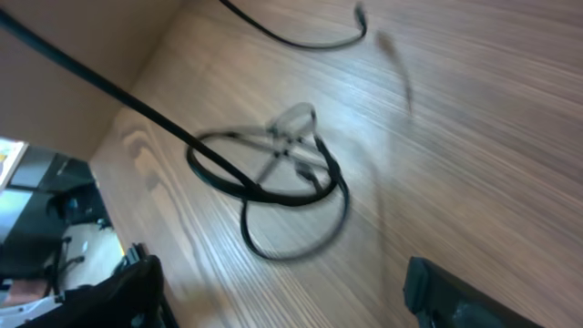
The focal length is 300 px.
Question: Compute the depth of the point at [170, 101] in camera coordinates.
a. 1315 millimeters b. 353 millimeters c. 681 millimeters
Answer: c

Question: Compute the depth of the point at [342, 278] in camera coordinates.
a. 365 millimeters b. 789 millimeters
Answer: a

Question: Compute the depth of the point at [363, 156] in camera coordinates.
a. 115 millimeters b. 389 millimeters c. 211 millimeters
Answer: b

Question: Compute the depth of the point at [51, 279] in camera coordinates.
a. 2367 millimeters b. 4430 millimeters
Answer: a

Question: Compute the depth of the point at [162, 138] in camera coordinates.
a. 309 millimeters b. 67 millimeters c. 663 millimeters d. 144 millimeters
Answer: c

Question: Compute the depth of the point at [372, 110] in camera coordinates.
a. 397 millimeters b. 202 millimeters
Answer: a

